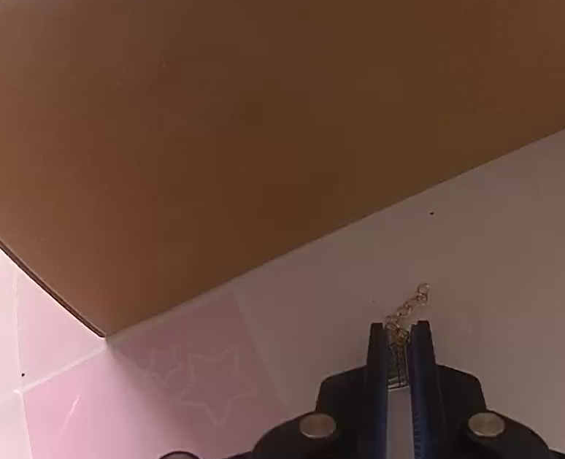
**Of the surface at column 557, row 369 and the surface at column 547, row 238, which has the smaller depth? Reply in plain English.**
Pretty sure it's the surface at column 557, row 369.

**distance camera the surface at column 24, row 411
Reply in plain English.**
Looks like 138 millimetres.

**Which has the larger depth value, the surface at column 440, row 432 or the surface at column 299, row 395? Reply in plain English.**
Farther: the surface at column 299, row 395

**For this image, determine the depth of the surface at column 123, row 411. Reply in plain English.**
I'd say 131 millimetres.

